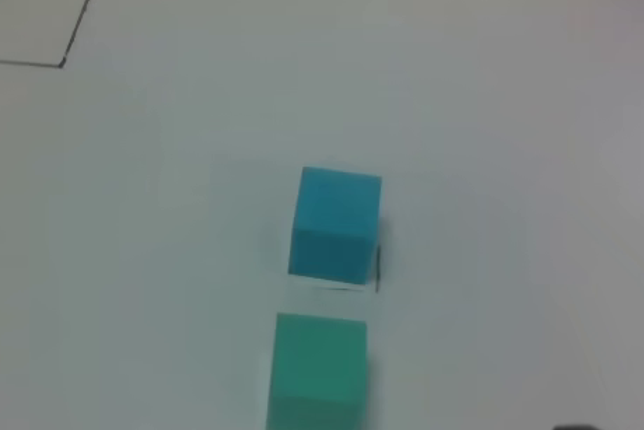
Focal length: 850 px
Question: From the camera, how far is the teal-green block at (319, 376)? Report lengths in mm.
Answer: approx. 361 mm

Question: Would you say the blue block at (335, 219) is wider than 63 mm?
Answer: nope

Question: How far is the blue block at (335, 219) from me, looking through this camera? Report lengths in mm.
Answer: approx. 413 mm

